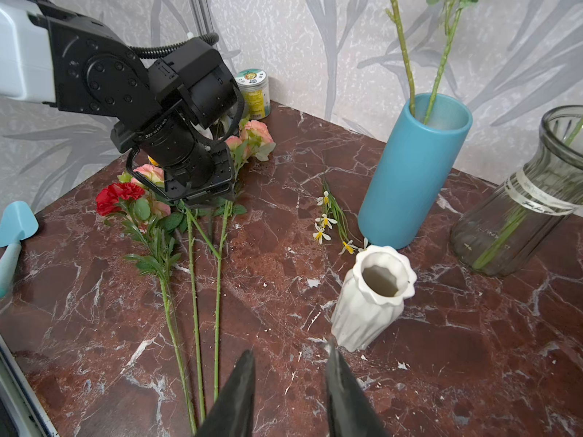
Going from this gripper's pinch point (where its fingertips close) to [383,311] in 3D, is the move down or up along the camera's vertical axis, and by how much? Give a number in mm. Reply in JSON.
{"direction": "down", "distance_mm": 25}

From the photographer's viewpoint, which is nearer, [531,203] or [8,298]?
[531,203]

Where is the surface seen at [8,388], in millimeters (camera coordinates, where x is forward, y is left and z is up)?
(329, 387, -216)

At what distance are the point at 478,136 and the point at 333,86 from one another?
1.063ft

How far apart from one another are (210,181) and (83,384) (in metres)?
0.310

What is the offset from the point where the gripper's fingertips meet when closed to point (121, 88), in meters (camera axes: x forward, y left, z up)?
(0.111, 0.142, 0.153)

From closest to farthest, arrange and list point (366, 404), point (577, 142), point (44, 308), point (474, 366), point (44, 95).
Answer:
1. point (366, 404)
2. point (44, 95)
3. point (577, 142)
4. point (474, 366)
5. point (44, 308)

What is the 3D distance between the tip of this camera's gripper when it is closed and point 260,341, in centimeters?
28.4

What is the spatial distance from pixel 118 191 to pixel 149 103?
0.238 metres

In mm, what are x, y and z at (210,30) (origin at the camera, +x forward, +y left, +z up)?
(694, 230, 493)

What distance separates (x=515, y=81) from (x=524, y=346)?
385mm

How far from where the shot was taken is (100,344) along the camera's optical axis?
1.171 ft

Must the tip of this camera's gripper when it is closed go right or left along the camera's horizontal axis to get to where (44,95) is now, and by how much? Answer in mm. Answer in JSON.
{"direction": "left", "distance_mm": 182}

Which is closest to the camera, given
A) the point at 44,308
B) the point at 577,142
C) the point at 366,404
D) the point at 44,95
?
the point at 366,404

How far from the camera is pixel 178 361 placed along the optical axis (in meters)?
0.334

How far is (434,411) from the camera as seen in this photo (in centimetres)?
30.1

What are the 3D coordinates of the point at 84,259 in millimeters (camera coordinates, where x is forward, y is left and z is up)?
(436, 372, -70)

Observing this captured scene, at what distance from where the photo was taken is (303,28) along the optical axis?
55.3cm

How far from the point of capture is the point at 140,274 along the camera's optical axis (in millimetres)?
413

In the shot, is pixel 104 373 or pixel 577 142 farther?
pixel 104 373

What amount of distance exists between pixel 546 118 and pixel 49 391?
679 mm

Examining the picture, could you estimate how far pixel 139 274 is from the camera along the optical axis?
41.7cm

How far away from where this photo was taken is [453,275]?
39.5 cm

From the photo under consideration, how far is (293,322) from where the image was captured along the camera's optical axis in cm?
36.5

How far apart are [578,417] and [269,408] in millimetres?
370

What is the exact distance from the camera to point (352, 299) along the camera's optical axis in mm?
230

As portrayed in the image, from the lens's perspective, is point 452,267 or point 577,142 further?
point 452,267
